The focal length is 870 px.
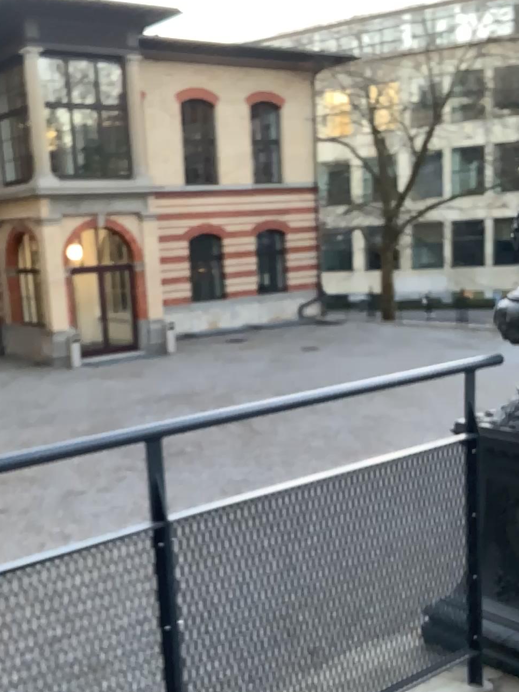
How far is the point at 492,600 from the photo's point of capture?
272 centimetres

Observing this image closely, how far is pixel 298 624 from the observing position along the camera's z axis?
2162 millimetres

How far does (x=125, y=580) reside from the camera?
183 cm

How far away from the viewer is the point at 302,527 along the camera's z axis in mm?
2150

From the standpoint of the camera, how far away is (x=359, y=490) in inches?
89.4

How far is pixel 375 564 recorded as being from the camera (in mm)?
2329

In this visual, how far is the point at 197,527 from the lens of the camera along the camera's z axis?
194 centimetres

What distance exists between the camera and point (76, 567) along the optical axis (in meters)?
1.74
